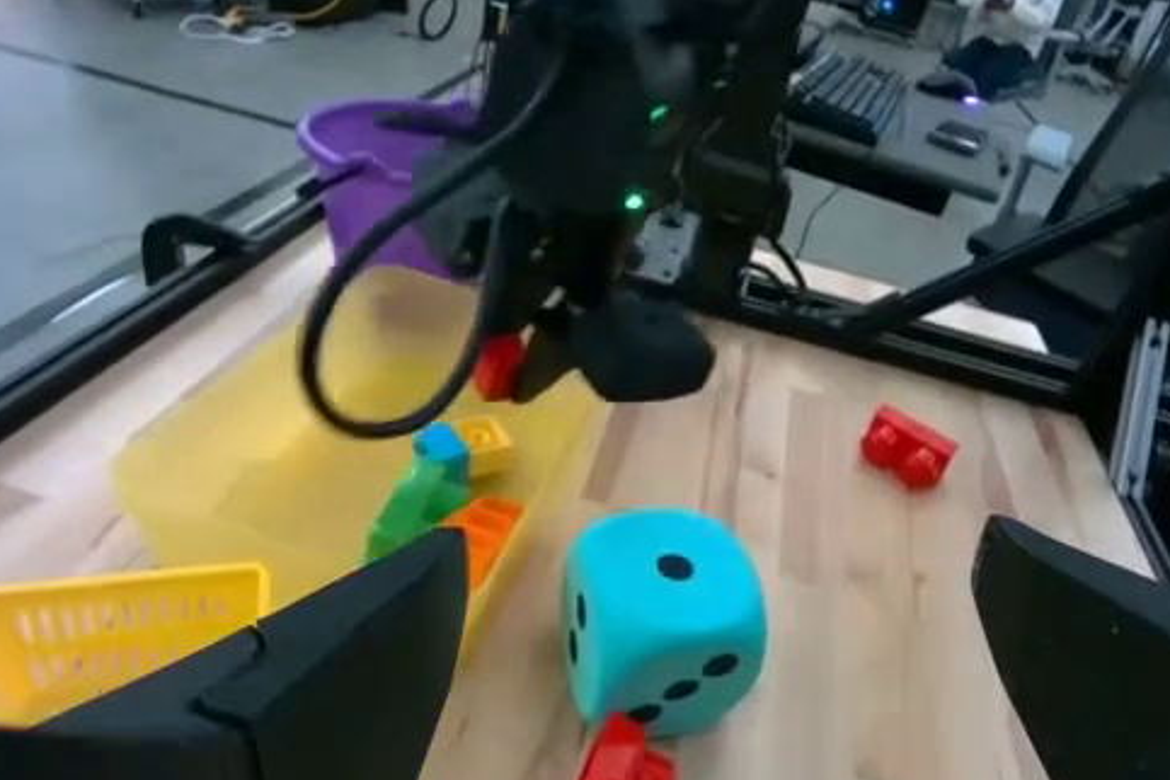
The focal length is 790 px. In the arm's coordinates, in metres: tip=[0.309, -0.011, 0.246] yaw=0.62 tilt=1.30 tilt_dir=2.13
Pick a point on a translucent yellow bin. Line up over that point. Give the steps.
Translucent yellow bin: at (39, 645)
Where the gripper would land: below the image
Gap right in the image ≈ -0.219 m
Gap up in the image ≈ 0.125 m
Image right, in the arm's axes = (cos(yaw), sin(yaw)) = (cos(0.62), sin(0.62)) = (0.814, 0.581)
Image up, in the arm's axes = (-sin(yaw), cos(yaw)) = (-0.581, 0.814)
Move = gap right × image right + gap up × image up = -0.219 × (0.814, 0.581) + 0.125 × (-0.581, 0.814) = (-0.251, -0.025) m
Target = tip + move = (0.309, -0.011) + (-0.251, -0.025) = (0.058, -0.036) m
Length of the move = √((-0.251)² + (-0.025)²) = 0.252 m
Lined up before moving (within 0.02 m)? 0.252 ≥ 0.02, so no
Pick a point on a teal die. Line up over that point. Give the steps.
Teal die: at (662, 592)
Where the gripper would land: below the image
Gap right in the image ≈ 0.031 m
Gap up in the image ≈ 0.156 m
Image right, in the arm's axes = (cos(yaw), sin(yaw)) = (cos(0.62), sin(0.62)) = (0.814, 0.581)
Image up, in the arm's axes = (-sin(yaw), cos(yaw)) = (-0.581, 0.814)
Move = gap right × image right + gap up × image up = 0.031 × (0.814, 0.581) + 0.156 × (-0.581, 0.814) = (-0.065, 0.145) m
Target = tip + move = (0.309, -0.011) + (-0.065, 0.145) = (0.244, 0.134) m
Length of the move = √((-0.065)² + 0.145²) = 0.159 m
Lined up before moving (within 0.02 m)? 0.159 ≥ 0.02, so no
